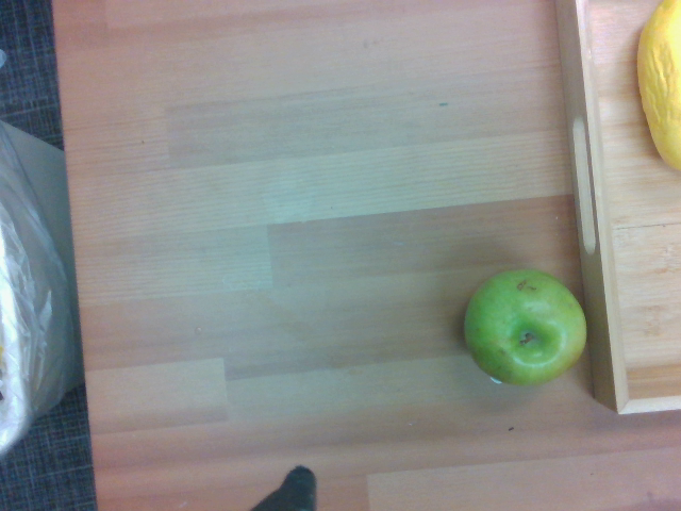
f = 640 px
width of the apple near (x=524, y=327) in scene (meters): 0.069
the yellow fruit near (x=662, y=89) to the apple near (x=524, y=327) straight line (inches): 7.0
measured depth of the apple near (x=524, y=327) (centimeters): 37.2
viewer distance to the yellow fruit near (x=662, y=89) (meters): 0.409
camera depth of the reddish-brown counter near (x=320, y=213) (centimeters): 43.9
